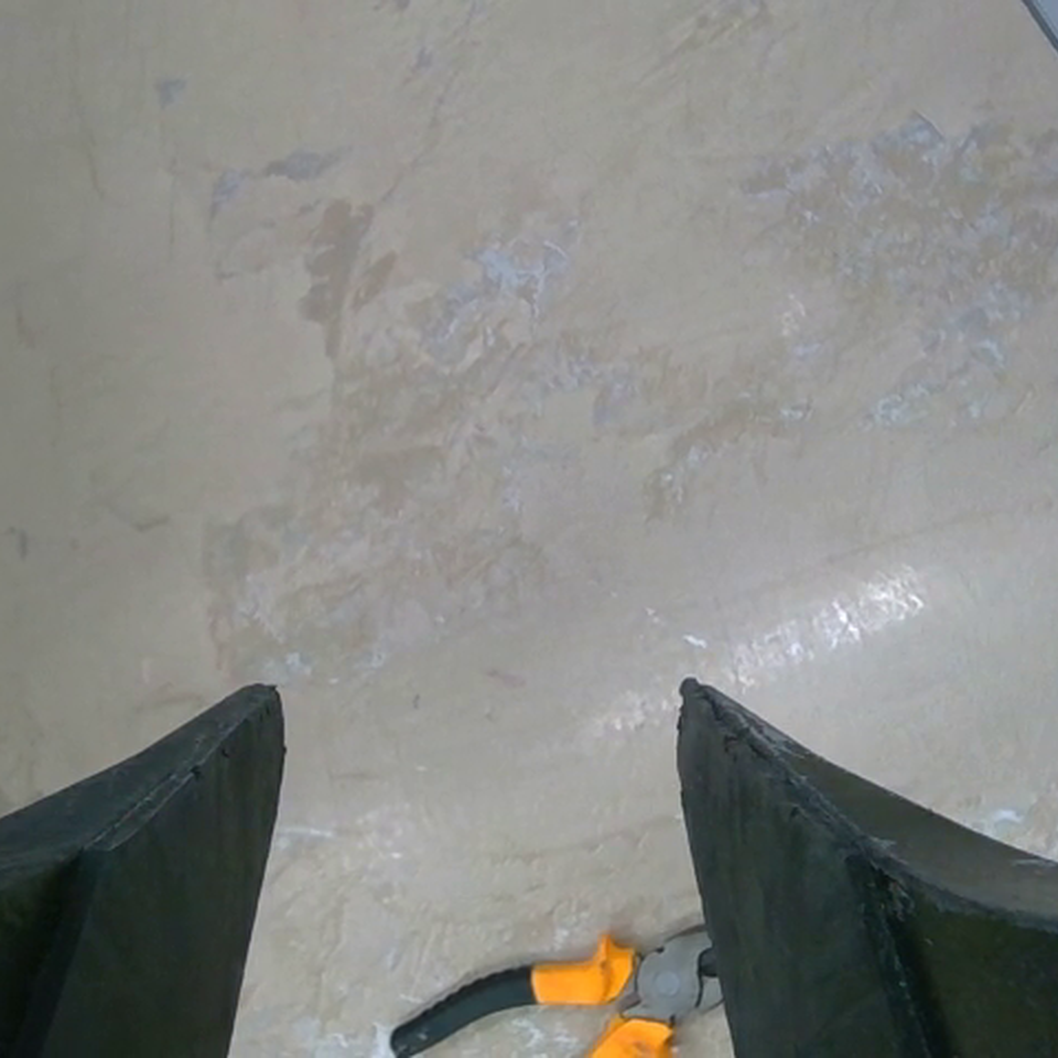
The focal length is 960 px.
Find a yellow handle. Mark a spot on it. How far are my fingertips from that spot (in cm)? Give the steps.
Where the fingertips would meet: pixel (475, 712), depth ≈ 14.8 cm
Yellow handle: pixel (589, 981), depth ≈ 32.2 cm
Ahead = object depth − fingertip depth = 32.2 − 14.8 = 17.4 cm
Right of the fingertips ≈ 3.6 cm
Down from the fingertips ≈ 12.2 cm
Straight-line distance = √(ahead² + right² + down²) = √(17.4² + 3.6² + 12.2²) = 21.6 cm
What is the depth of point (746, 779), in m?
0.107
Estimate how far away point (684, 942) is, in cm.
32.0
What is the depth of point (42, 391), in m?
0.452
